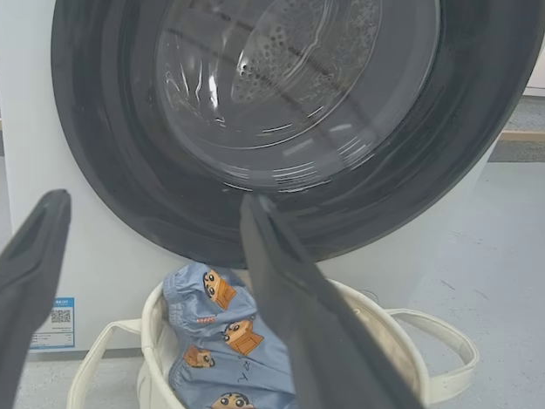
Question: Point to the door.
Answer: x=109, y=72

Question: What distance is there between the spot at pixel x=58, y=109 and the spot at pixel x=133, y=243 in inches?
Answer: 8.1 inches

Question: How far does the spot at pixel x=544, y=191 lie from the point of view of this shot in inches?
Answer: I'd estimate 58.7 inches.

